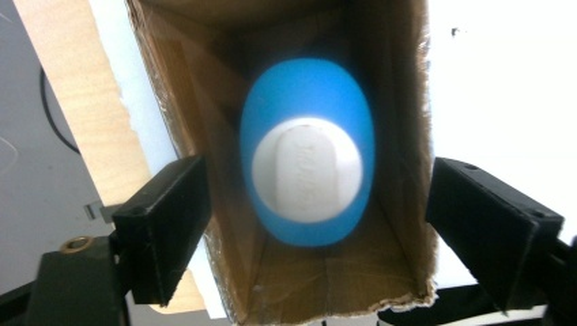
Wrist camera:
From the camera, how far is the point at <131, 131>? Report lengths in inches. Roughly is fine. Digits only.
12
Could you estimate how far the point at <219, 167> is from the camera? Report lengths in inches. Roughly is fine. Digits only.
6
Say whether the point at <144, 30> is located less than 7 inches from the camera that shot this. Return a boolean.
True
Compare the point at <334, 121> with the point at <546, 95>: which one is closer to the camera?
point at <334, 121>
